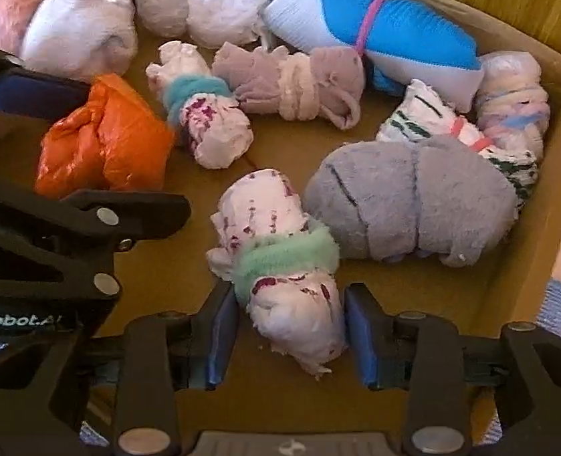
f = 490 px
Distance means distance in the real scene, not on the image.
Question: need distance pixel (x=448, y=191) to pixel (x=541, y=174)
Answer: 5.2 cm

Question: Could you check which is nearer to the camera, pixel (x=335, y=381) or pixel (x=245, y=45)?
Answer: pixel (x=335, y=381)

Question: How far off is pixel (x=428, y=382) from whoever took this picture?
Answer: 7.3 cm

Question: Which is farther away in this picture, pixel (x=541, y=174) or pixel (x=472, y=196)?
Answer: pixel (x=541, y=174)

Question: whats closer to the camera pixel (x=448, y=191) or pixel (x=412, y=67)
Answer: pixel (x=448, y=191)

